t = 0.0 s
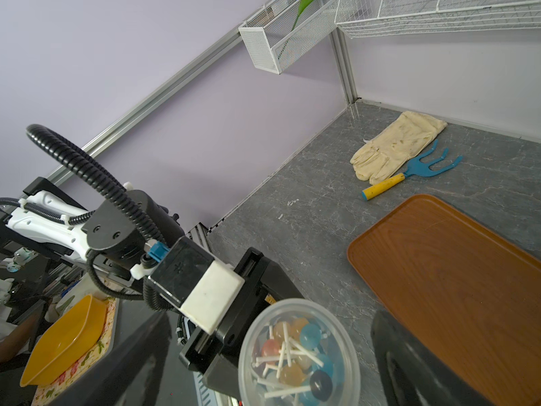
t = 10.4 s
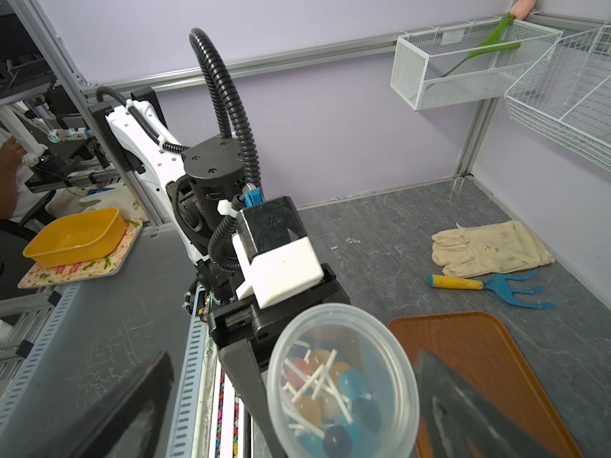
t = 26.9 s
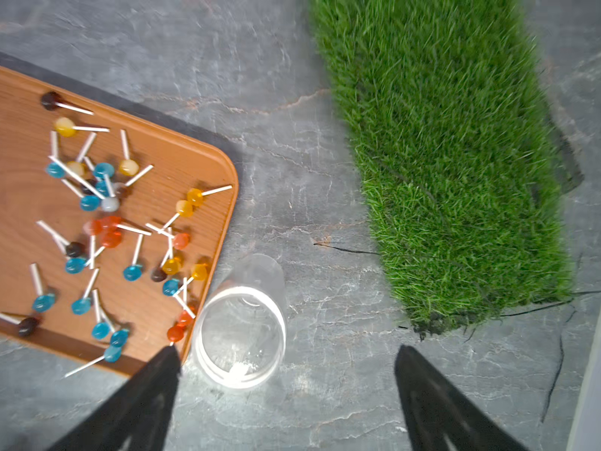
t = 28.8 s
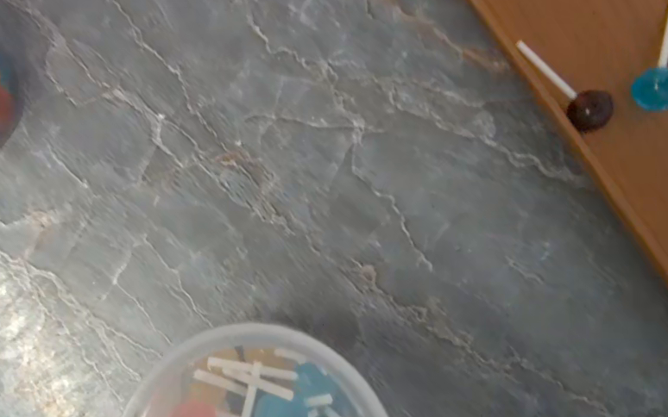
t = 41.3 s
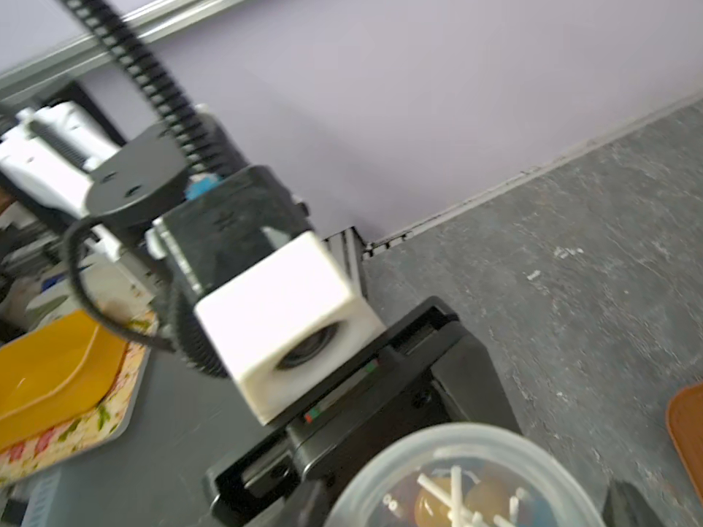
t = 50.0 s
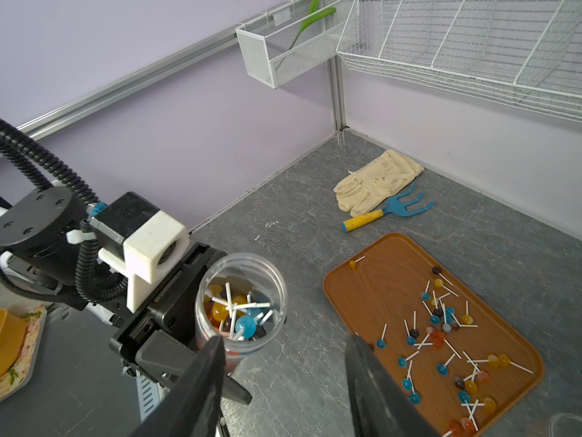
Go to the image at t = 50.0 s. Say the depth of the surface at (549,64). 15.7 in
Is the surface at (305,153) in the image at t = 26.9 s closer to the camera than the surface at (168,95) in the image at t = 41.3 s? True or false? false
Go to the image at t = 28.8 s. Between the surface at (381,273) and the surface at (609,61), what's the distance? 4.4 in
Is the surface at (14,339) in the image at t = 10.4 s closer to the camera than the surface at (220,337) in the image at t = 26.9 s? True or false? false
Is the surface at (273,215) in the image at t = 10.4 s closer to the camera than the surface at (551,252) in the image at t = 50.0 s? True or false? true
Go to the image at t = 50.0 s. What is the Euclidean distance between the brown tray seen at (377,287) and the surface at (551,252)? 12.8 in
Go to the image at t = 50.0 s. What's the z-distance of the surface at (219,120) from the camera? 26.5 in
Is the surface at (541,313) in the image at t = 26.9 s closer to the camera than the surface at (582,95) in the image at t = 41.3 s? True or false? true
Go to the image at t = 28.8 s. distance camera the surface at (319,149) 9.4 in
